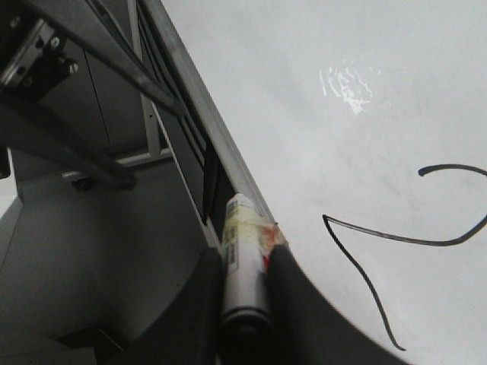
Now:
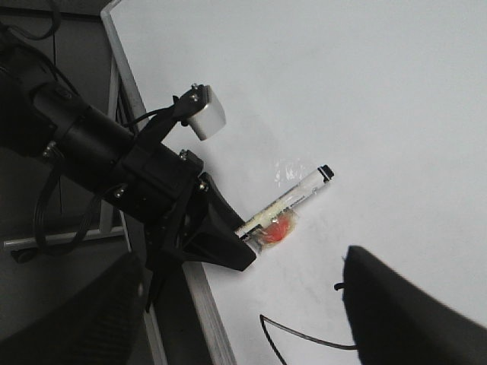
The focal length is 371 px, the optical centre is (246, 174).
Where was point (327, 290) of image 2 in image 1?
[409, 177]
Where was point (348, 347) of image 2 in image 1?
[441, 243]
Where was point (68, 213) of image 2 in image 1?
[115, 140]
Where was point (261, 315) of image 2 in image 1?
[324, 216]
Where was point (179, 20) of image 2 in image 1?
out of view
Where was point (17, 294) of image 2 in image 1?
[85, 220]
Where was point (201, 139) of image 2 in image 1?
moved
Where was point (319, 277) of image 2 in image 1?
[397, 164]
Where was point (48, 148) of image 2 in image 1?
moved
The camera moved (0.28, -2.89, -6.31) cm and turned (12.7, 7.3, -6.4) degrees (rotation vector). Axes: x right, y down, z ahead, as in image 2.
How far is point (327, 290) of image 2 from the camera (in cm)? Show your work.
Same point in image 1: (409, 177)
Lens distortion: small
With the camera's turn undone = (409, 177) rotated by (-12.7, -7.3, 6.4) degrees = (353, 274)
Parallax in x = 353 - 327 = 26 px
Pixels from centre = 353 - 246 = 107 px
Depth = (focal length * move right - pixels from centre * move ahead) / parallax = (371 * 0.28 - 107 * (-6.31)) / 26 = (103.88 - (-675.17)) / 26 = 779.05 / 26 = 30.0 cm
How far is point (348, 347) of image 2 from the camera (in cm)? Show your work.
Same point in image 1: (441, 243)
Lens distortion: small
With the camera's turn undone = (441, 243) rotated by (-12.7, -7.3, 6.4) degrees = (382, 346)
Parallax in x = 382 - 348 = 34 px
Pixels from centre = 382 - 246 = 136 px
Depth = (focal length * move right - pixels from centre * move ahead) / parallax = (371 * 0.28 - 136 * (-6.31)) / 34 = (103.88 - (-858.16)) / 34 = 962.04 / 34 = 28.3 cm
